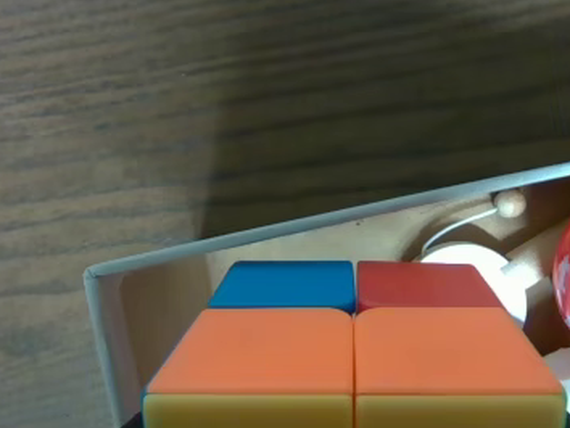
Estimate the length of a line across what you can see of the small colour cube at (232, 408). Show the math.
Actual size ≈ 2.6 cm
Edge pixels: (144, 408), (351, 408)
Size in pixels = 351 − 144 = 207 px
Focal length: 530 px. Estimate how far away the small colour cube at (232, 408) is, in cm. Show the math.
Distance = focal length × actual size / size in pixels = 530 × 2.6 / 207 = 6.7 cm
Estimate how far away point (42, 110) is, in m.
0.197
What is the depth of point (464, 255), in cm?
19.3
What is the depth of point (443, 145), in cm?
20.8
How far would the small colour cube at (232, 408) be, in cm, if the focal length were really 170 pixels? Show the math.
Distance = focal length × actual size / size in pixels = 170 × 2.6 / 207 = 2.1 cm
